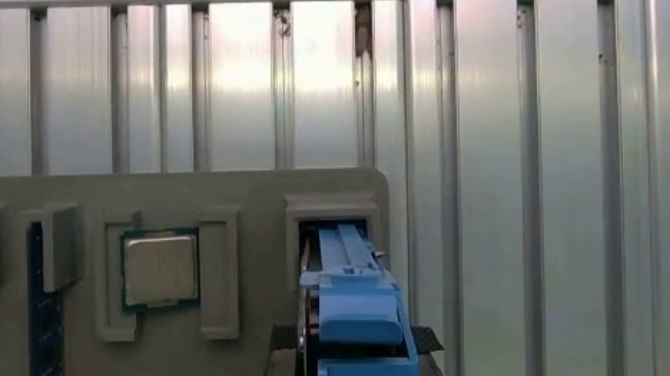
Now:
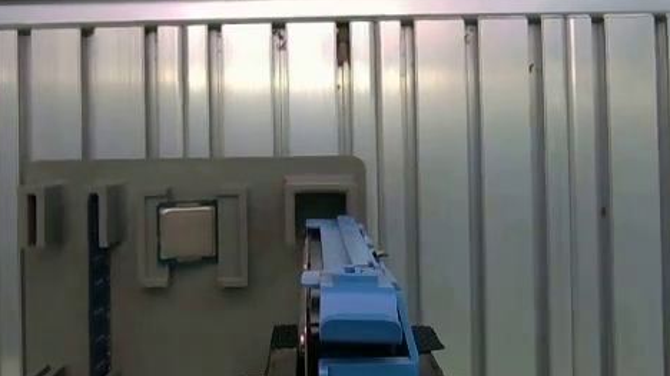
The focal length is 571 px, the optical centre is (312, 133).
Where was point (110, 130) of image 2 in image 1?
[68, 139]
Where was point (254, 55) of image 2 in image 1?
[250, 42]
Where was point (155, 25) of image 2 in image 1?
[125, 4]
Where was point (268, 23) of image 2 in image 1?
[268, 2]
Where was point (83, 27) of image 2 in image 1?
[33, 8]
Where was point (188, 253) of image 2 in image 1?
[161, 297]
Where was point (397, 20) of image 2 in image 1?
out of view
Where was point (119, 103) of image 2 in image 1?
[79, 104]
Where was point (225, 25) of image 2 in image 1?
[214, 4]
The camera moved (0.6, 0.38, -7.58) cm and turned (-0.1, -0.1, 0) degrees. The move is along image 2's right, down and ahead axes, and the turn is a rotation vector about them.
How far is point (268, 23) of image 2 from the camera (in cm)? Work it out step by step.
Match in image 1: (268, 2)
Lens distortion: small
With the camera's turn undone = (268, 2) rotated by (0.1, 0.1, 0) degrees = (269, 1)
Shift in y = 1 - 23 = -22 px
Pixels from centre = 1 - 133 = -132 px
Depth = (focal length * move down - pixels from centre * move ahead) / shift = (571 * 0.38 - (-132) * (-7.58)) / (-22) = (216.98 - 1000.56) / (-22) = -783.58 / (-22) = 35.6 cm
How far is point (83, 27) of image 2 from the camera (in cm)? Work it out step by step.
Match in image 1: (33, 8)
Lens distortion: small
With the camera's turn undone = (33, 8) rotated by (0.1, 0.1, 0) degrees = (34, 7)
Shift in x = 34 - 83 = -49 px
Pixels from centre = 34 - 312 = -278 px
Depth = (focal length * move right - pixels from centre * move ahead) / shift = (571 * 0.6 - (-278) * (-7.58)) / (-49) = (342.6 - 2107.24) / (-49) = -1764.64 / (-49) = 36.0 cm
